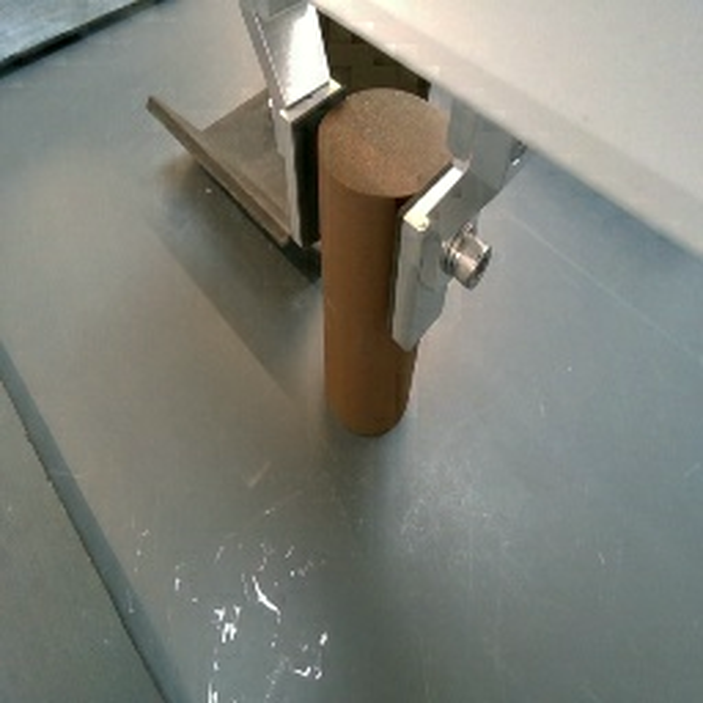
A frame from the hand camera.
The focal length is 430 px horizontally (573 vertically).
<question>Okay, the surface at 166,668 versus the surface at 696,399: which one's closer to the camera?</question>
<answer>the surface at 166,668</answer>
<question>From the camera, how far is the surface at 297,50? A rough figure will do. Spell it out.</question>
<answer>five inches</answer>
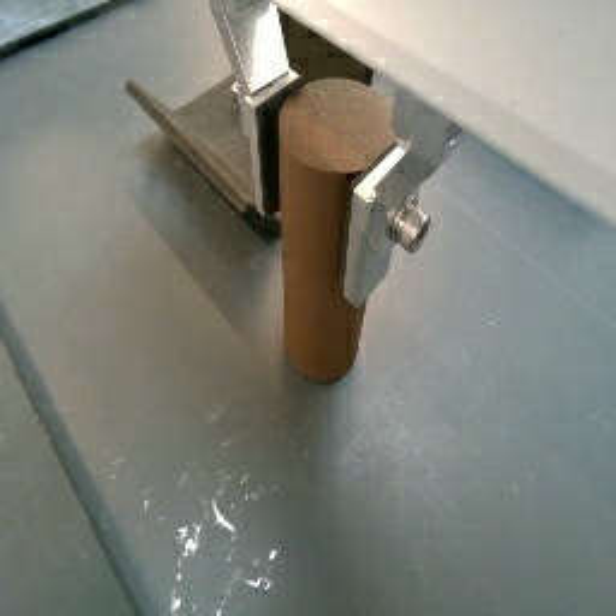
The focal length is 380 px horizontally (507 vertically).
<question>Okay, the surface at 261,383 versus the surface at 545,287: which one's closer to the camera?</question>
<answer>the surface at 261,383</answer>
<question>From the camera, how far is the surface at 441,439? A rough figure will do. Spell it out.</question>
<answer>seven inches</answer>
